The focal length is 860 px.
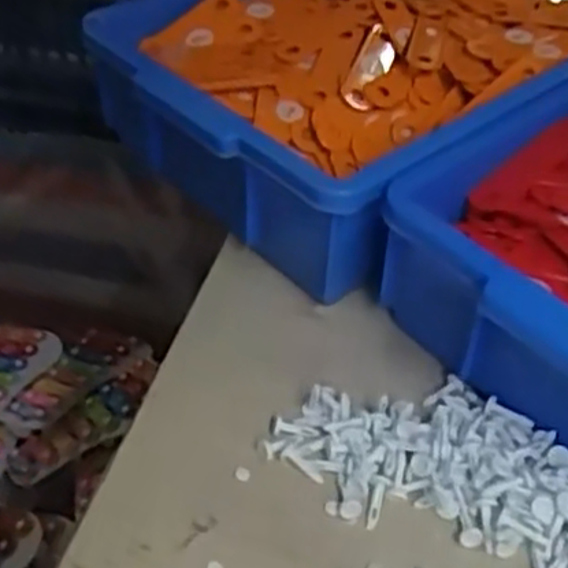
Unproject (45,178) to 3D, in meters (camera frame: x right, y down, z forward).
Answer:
(-0.299, -0.132, 1.055)

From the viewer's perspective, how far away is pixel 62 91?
1115 mm

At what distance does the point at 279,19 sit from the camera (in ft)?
1.853

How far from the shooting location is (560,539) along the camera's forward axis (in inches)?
15.94

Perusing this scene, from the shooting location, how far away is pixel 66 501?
1051mm

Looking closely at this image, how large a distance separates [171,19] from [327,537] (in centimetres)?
34.2

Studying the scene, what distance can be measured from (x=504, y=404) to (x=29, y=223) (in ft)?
2.647

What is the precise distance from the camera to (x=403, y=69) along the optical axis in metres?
0.537

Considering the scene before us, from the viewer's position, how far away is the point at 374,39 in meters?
0.547

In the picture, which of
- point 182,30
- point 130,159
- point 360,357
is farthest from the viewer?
point 130,159

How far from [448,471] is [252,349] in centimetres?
12.5

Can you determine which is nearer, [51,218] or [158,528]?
[158,528]

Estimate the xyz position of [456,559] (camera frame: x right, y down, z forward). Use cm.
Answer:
(7.8, 12.4, 40.5)

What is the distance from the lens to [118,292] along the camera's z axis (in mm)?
1170

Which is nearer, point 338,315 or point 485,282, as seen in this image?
point 485,282

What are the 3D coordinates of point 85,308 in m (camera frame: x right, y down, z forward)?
(-0.283, 0.035, 1.216)

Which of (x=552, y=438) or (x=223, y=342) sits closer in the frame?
(x=552, y=438)

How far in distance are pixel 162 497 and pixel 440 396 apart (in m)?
0.153

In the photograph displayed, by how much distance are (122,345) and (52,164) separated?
0.289m

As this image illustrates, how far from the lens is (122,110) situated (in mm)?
547

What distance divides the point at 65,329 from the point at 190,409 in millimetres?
828

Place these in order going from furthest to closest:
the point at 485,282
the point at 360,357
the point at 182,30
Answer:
the point at 182,30 → the point at 360,357 → the point at 485,282

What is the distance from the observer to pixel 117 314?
1209 mm
